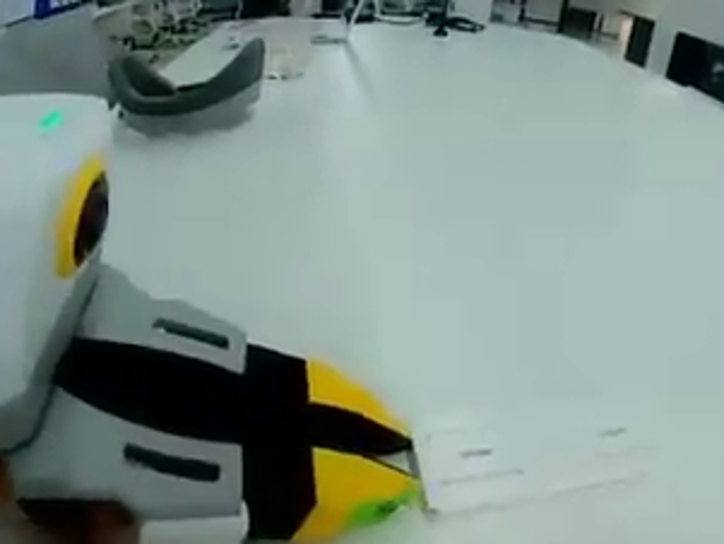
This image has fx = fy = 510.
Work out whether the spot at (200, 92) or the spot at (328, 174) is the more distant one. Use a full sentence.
Checking the spot at (200, 92) against the spot at (328, 174), the farther from the camera turns out to be the spot at (200, 92).
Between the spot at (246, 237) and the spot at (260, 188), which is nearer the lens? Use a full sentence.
Of the spot at (260, 188) and the spot at (246, 237), the shallower in depth is the spot at (246, 237).
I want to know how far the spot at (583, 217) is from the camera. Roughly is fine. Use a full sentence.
The spot at (583, 217) is at a depth of 34 centimeters.
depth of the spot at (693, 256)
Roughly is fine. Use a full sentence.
Measured from the camera, the spot at (693, 256) is 31 centimeters away.
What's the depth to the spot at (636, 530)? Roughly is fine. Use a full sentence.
Relative to the camera, the spot at (636, 530) sits at a depth of 14 centimeters.
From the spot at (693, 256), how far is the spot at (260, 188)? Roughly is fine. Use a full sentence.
The vector from the spot at (693, 256) to the spot at (260, 188) has a length of 31 centimeters.
